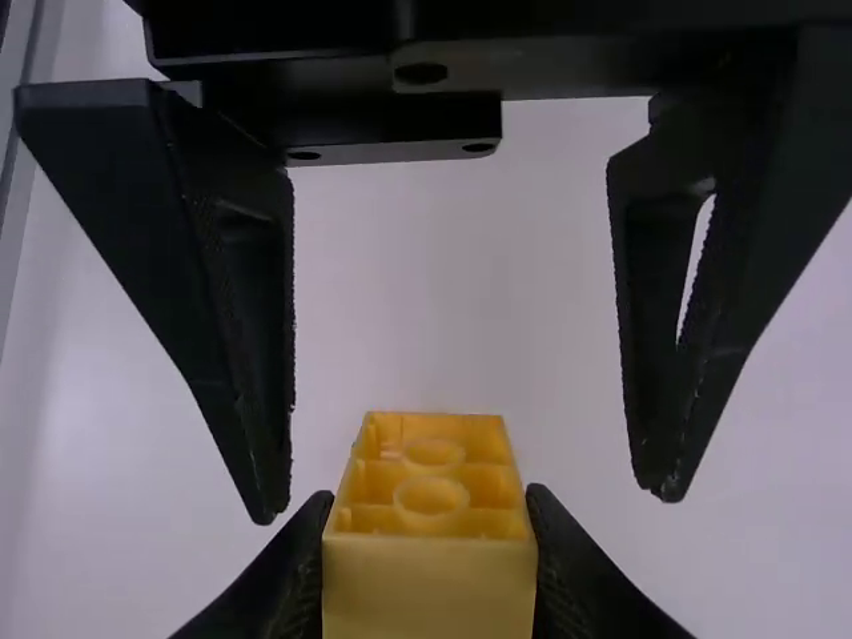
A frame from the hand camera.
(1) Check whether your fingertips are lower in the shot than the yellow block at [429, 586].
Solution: No
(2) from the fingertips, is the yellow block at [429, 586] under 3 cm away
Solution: Yes
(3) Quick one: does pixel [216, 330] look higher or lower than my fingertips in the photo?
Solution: Higher
